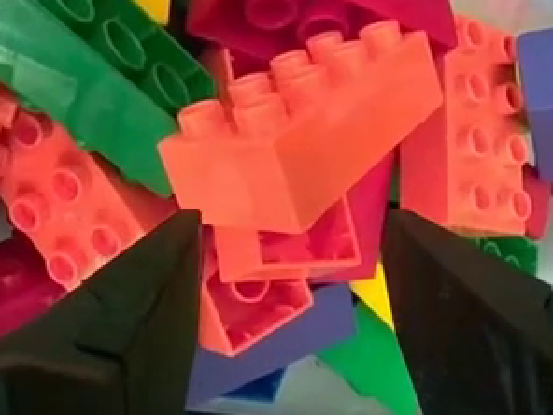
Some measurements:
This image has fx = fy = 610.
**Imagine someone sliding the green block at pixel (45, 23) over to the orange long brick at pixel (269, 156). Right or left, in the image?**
right

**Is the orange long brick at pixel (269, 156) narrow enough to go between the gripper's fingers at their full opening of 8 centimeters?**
Yes.

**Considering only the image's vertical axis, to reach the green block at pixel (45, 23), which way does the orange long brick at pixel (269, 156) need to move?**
up

